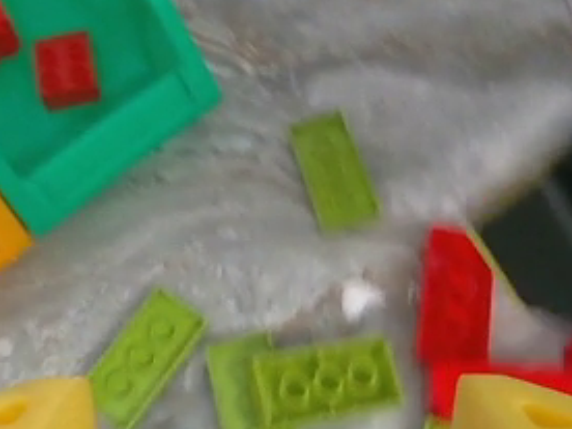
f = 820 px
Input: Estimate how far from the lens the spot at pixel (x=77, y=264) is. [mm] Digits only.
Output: 425
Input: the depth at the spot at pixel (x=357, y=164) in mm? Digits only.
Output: 431
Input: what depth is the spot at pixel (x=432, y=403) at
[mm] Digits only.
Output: 369
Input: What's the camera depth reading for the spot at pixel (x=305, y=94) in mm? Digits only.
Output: 461
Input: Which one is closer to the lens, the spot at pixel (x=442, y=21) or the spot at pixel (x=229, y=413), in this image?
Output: spot at pixel (x=229, y=413)
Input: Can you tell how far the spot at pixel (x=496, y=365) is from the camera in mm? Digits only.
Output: 378
